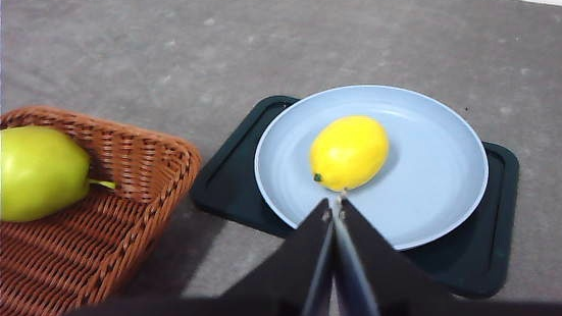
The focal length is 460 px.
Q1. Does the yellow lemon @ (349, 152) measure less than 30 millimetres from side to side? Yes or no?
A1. No

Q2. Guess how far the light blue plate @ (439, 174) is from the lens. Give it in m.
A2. Roughly 0.400 metres from the viewpoint.

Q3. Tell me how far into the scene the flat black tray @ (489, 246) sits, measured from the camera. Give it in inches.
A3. The camera is 13.8 inches from the flat black tray @ (489, 246).

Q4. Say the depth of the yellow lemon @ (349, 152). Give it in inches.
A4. 14.2 inches.

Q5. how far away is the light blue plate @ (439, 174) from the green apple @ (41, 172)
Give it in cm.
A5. That's roughly 31.0 centimetres.

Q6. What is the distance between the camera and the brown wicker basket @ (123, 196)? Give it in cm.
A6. It's roughly 38.8 centimetres from the lens.

